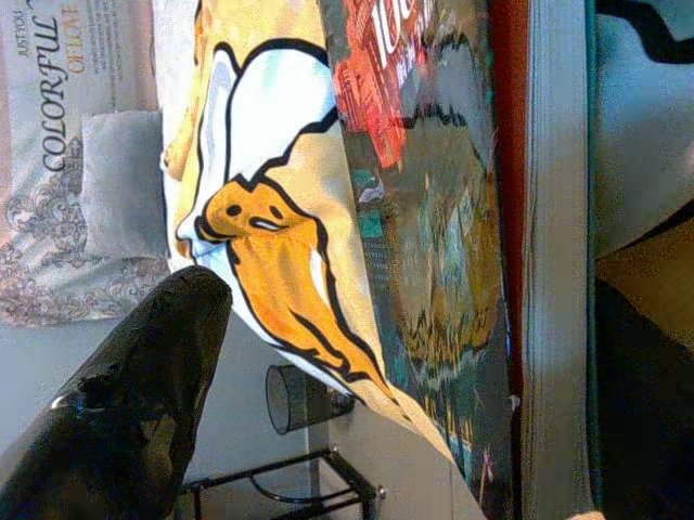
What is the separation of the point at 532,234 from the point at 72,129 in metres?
1.042

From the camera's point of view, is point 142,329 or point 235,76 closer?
point 142,329

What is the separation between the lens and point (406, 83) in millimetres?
101

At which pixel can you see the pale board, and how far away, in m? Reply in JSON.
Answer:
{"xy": [72, 80], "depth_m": 0.884}

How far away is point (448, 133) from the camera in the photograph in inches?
3.11

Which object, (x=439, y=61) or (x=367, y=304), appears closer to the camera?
(x=439, y=61)

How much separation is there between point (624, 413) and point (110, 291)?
3.652 feet

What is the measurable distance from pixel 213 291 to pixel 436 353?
0.165 ft

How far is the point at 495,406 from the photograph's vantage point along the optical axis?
0.233 feet

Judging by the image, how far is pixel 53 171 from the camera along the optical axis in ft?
2.964

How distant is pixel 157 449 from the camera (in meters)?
0.066

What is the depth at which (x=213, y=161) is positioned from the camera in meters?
0.297

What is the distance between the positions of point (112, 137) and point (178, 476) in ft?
3.154

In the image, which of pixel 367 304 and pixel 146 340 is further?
pixel 367 304

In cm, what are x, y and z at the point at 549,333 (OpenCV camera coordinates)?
(3.6, 1.3, 7.8)

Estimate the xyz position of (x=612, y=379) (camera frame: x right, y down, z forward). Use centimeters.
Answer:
(4.4, 2.0, 7.4)

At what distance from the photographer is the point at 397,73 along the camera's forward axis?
10.8 cm

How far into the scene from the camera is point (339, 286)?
23.7 cm
